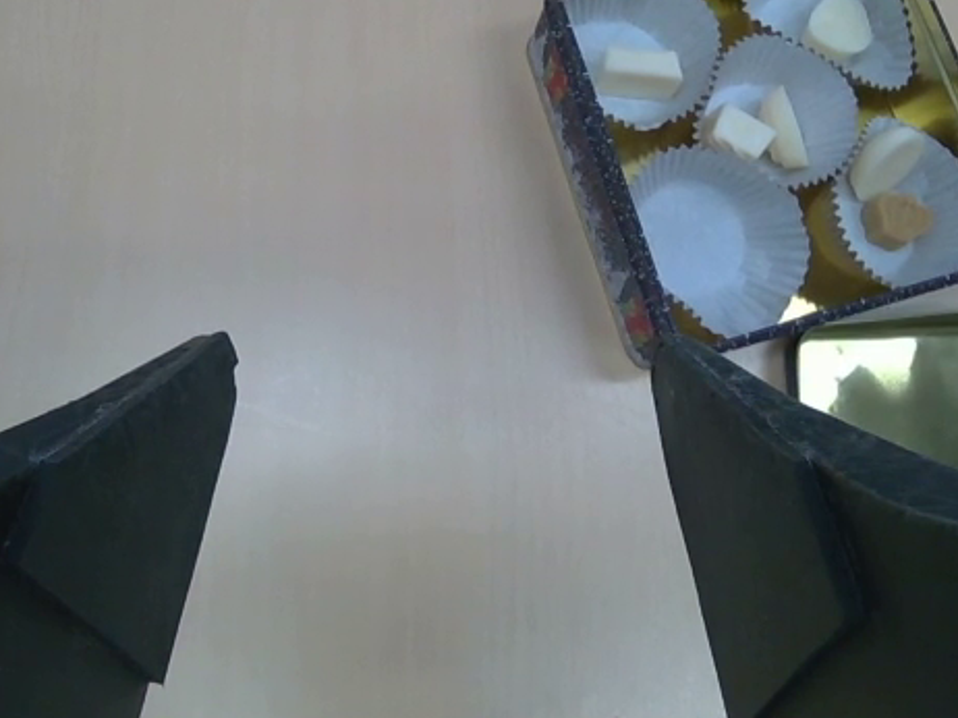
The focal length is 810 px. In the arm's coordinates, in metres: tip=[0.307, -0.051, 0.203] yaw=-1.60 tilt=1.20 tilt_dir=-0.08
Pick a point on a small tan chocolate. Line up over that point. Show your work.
Small tan chocolate: at (894, 218)
Where the gripper would land: (404, 446)
Error right in the image ≈ 0.217 m
Error up in the image ≈ 0.099 m
Image right, in the arm's axes = (cos(yaw), sin(yaw)) = (cos(-1.60), sin(-1.60)) = (-0.029, -1.000)
Image up, in the arm's axes = (-sin(yaw), cos(yaw)) = (1.000, -0.029)
Move = error right · image right + error up · image up = 0.217 · (-0.029, -1.000) + 0.099 · (1.000, -0.029) = (0.093, -0.220) m
Target = tip + move = (0.307, -0.051) + (0.093, -0.220) = (0.400, -0.271) m
Length of the move = √(0.093² + (-0.220)²) = 0.239 m
Lined up to begin with (within 0.02 m)? 0.239 ≥ 0.02, so no
